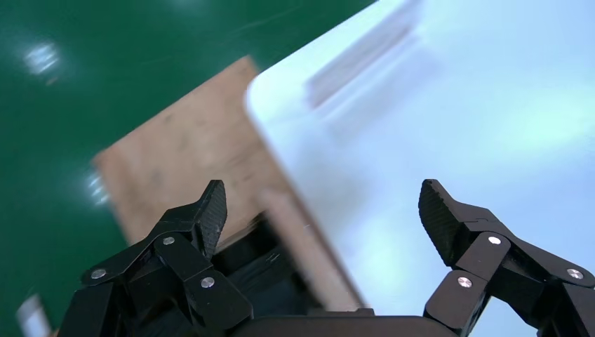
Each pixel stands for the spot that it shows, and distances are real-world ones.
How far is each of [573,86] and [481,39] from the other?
0.464 ft

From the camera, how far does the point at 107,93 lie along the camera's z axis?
763mm

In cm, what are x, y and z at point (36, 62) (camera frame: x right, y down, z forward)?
(-68.0, -28.6, 78.6)

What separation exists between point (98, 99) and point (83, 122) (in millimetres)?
70

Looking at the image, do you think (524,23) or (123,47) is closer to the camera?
(524,23)

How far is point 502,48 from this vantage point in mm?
451

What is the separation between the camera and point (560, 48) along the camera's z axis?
0.438 meters

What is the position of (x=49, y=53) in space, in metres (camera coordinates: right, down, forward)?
(-0.644, -0.309, 0.783)

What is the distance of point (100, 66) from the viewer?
770mm

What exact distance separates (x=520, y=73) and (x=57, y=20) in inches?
40.98

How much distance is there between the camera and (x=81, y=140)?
76.5cm

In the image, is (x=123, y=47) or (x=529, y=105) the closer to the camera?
(x=529, y=105)

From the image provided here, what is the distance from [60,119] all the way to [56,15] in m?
0.271

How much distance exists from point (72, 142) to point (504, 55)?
941 millimetres

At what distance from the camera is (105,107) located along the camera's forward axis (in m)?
0.760

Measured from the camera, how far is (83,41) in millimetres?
777

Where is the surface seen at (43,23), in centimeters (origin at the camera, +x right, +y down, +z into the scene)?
(-66.3, -38.7, 78.8)

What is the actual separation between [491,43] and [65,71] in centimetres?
95.2

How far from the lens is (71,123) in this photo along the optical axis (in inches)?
30.36

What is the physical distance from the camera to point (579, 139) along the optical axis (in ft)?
1.396
